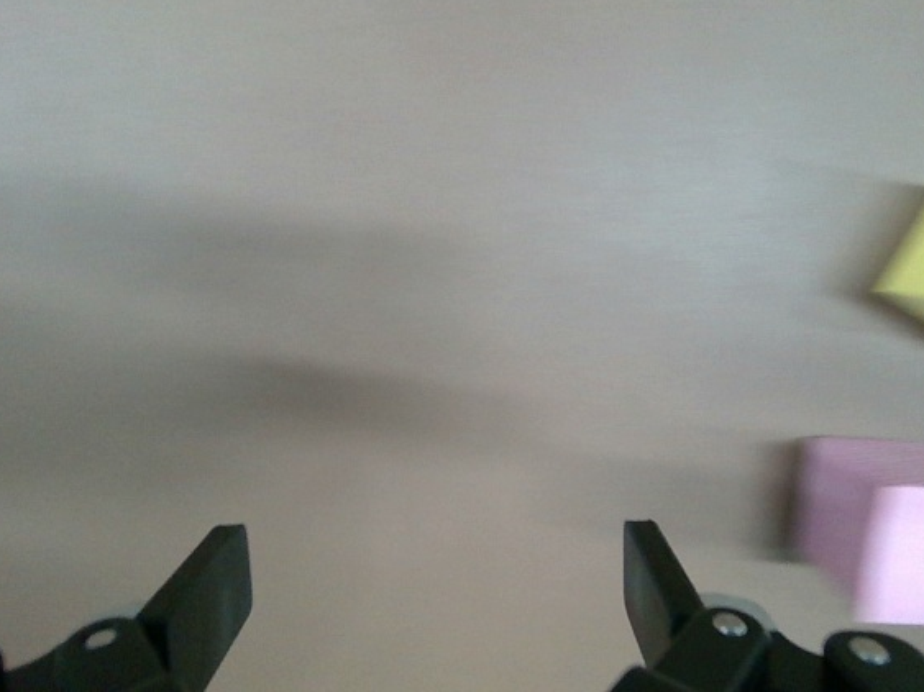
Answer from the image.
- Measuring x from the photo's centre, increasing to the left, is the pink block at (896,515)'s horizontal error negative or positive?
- Negative.
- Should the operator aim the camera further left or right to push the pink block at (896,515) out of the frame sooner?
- Left.
